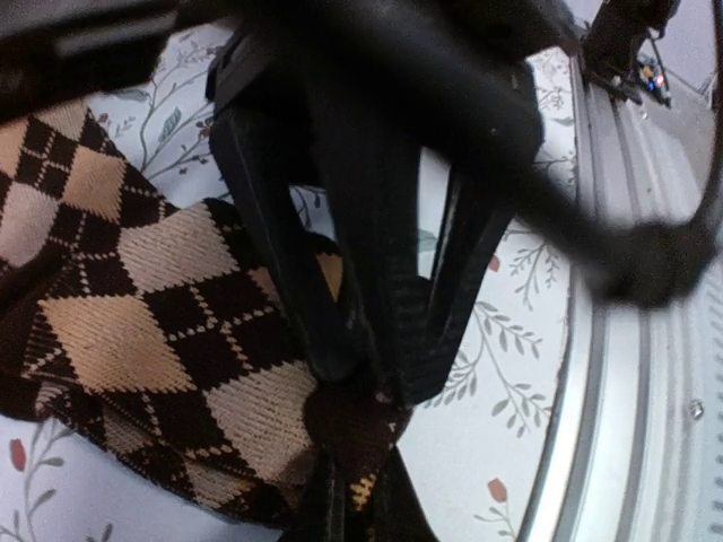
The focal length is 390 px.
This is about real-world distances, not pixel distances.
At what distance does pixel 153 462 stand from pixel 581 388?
0.15 meters

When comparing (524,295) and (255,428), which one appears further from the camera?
(524,295)

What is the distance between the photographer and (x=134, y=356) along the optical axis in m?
0.10

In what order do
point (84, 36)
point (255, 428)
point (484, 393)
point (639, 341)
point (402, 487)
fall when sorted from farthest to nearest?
1. point (639, 341)
2. point (484, 393)
3. point (255, 428)
4. point (402, 487)
5. point (84, 36)

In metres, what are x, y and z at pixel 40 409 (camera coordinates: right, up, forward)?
(-0.100, -0.045, 0.087)

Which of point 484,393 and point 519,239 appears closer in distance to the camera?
point 484,393

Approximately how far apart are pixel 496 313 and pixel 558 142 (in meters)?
0.14

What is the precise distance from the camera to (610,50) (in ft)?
0.99

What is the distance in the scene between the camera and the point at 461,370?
123 millimetres

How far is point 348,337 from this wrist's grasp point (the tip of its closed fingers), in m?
0.03

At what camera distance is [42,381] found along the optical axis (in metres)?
0.09

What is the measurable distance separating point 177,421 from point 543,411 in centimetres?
11.8

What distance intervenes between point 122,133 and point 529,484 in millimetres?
231

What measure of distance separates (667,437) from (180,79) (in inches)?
12.09

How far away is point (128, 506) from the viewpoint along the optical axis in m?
0.08

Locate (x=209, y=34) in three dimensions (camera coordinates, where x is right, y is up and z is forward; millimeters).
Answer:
(-107, 167, 230)

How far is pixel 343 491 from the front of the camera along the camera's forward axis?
0.07 meters

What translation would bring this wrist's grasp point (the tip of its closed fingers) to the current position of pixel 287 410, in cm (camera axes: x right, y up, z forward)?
(-1.9, 1.3, 0.3)

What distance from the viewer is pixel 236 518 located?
0.287 feet

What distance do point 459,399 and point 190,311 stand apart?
0.09 metres

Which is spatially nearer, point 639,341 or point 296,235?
point 296,235

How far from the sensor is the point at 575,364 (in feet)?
0.42

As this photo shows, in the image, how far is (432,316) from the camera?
0.08 m

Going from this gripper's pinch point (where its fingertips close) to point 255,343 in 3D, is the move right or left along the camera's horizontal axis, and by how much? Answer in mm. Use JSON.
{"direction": "left", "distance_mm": 29}

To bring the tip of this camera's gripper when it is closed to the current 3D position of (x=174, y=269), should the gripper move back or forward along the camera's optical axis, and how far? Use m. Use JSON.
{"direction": "forward", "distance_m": 0.020}

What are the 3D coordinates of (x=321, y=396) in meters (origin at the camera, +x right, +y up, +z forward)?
(-0.010, -0.034, 0.097)

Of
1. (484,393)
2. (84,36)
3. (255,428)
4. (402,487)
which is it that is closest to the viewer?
(84,36)
